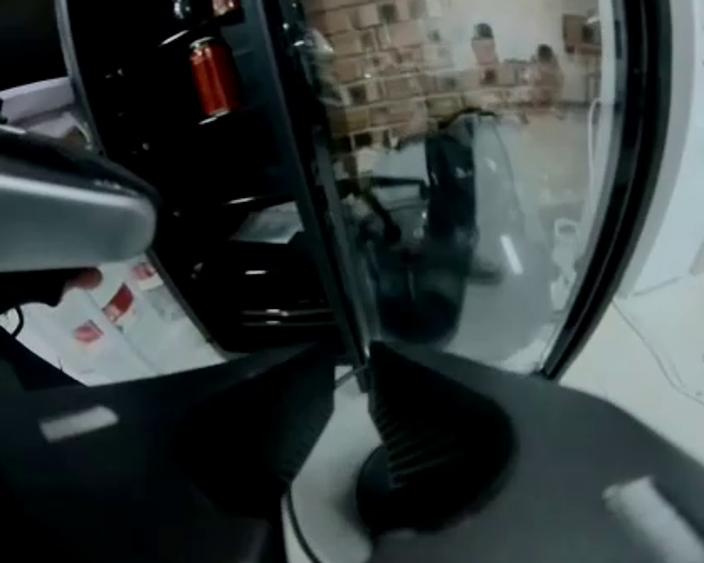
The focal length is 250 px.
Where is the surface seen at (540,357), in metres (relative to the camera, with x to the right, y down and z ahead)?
(0.329, 0.148, 0.397)

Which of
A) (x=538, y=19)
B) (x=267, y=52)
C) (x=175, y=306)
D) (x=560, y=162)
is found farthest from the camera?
(x=175, y=306)

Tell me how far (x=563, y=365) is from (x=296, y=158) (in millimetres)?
503

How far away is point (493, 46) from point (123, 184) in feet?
2.447

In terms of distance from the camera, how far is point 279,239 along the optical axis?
1.736 ft

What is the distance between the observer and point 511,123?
1.684 ft

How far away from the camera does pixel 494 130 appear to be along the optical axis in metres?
0.477

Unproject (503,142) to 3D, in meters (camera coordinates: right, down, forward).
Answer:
(0.367, -0.316, 0.489)

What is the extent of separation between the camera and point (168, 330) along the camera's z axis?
0.703m

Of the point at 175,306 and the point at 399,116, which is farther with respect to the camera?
the point at 175,306

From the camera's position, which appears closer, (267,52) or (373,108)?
(267,52)

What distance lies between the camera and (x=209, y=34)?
0.749ft

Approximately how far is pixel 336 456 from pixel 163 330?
2.084ft

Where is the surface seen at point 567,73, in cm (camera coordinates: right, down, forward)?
(58.5, -51.2, 40.0)

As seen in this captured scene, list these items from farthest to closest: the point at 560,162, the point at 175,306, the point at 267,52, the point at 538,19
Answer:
the point at 175,306 → the point at 560,162 → the point at 538,19 → the point at 267,52

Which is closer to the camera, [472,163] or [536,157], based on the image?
[472,163]

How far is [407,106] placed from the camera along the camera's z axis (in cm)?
52.3

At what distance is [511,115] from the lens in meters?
0.506

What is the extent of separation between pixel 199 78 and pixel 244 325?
509 mm

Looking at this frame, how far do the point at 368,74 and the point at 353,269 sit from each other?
1.655 feet

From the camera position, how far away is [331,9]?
36.6 cm

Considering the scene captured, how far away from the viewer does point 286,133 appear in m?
0.188
